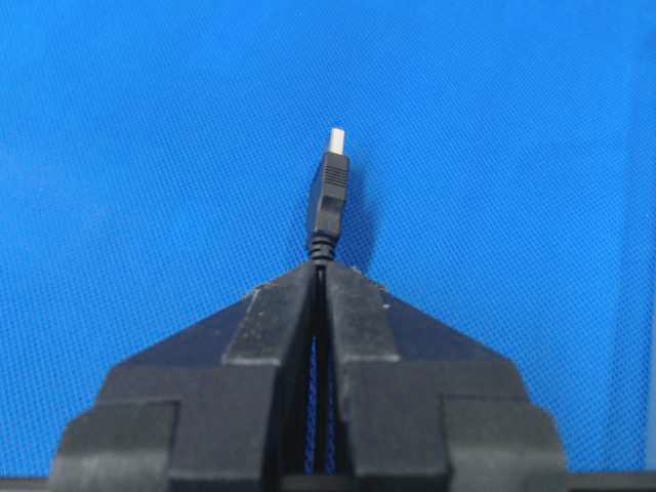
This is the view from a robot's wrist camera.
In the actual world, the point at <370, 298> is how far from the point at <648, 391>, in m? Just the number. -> 0.086
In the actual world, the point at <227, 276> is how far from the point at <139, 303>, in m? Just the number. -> 0.024
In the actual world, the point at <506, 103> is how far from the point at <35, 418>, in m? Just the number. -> 0.167
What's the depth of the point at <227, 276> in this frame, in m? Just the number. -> 0.179
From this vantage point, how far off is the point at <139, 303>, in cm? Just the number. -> 17.3
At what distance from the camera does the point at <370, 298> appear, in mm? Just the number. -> 126
